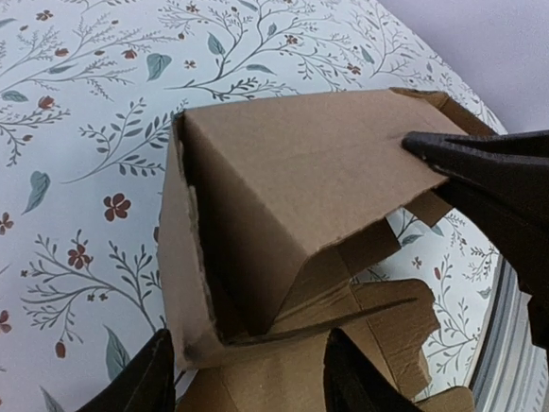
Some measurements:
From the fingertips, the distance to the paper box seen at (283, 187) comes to 57 millimetres.
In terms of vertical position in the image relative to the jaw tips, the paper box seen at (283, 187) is further up.
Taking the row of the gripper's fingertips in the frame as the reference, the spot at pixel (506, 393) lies below it.
